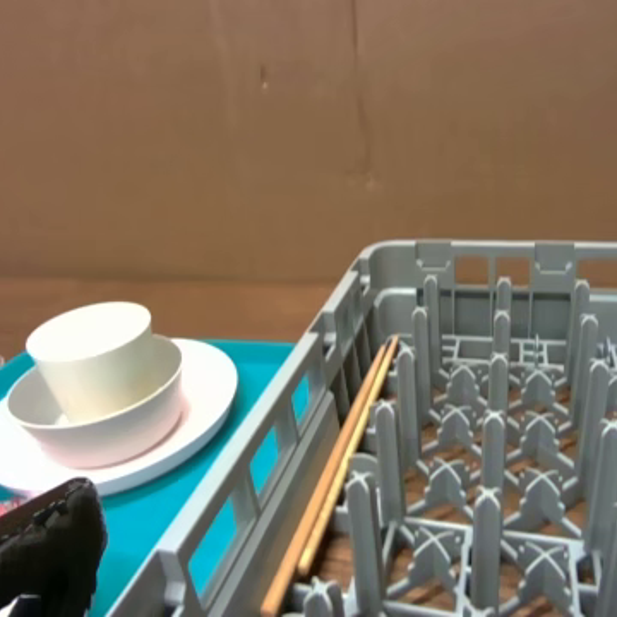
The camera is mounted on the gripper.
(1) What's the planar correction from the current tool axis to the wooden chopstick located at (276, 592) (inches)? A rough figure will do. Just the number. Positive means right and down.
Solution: [-2, 6]
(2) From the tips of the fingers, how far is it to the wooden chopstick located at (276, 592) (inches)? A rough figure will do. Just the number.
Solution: 8
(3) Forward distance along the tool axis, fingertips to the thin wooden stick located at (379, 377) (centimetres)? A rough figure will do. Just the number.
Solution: 29
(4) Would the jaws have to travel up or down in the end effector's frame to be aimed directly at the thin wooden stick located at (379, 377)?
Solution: down
